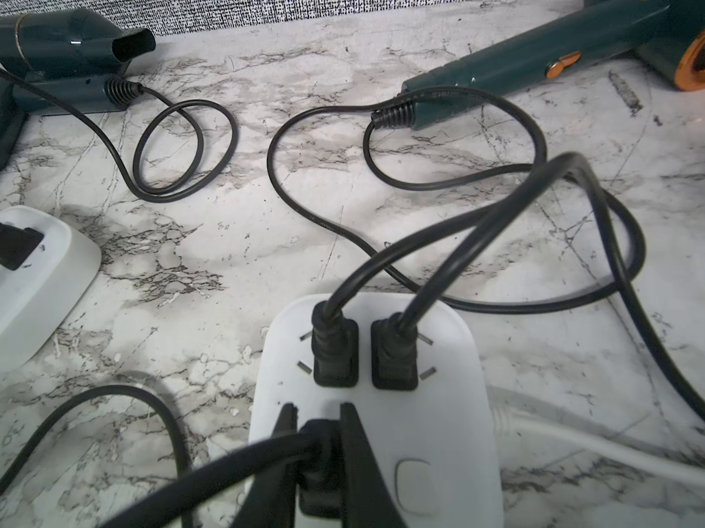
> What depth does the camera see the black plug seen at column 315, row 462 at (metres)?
Its depth is about 0.076 m.
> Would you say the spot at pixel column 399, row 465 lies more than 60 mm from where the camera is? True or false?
true
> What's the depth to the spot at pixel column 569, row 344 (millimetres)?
Roughly 161 mm.
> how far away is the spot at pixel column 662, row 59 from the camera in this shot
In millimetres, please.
It's about 224 mm away.
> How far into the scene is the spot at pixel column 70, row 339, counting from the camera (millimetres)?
Approximately 182 mm.
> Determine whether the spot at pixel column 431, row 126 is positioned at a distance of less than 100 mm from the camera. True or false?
false
